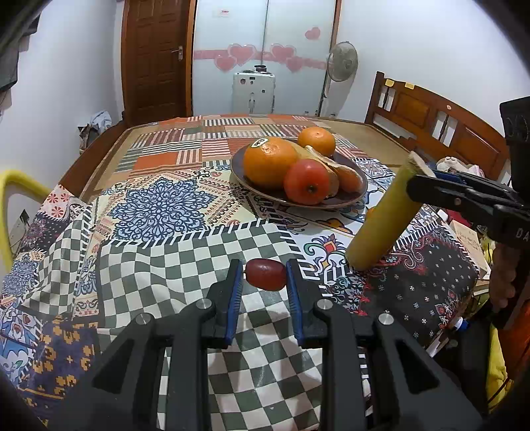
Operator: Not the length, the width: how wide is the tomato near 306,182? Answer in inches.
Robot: 1.8 inches
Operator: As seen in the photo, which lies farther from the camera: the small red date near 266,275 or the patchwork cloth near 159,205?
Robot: The patchwork cloth
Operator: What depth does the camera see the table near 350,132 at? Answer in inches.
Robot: 47.0 inches
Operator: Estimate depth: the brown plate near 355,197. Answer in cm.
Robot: 23.1 centimeters
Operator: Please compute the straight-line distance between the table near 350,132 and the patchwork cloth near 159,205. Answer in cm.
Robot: 130.4 centimeters
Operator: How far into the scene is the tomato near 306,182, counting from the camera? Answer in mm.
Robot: 191 millimeters
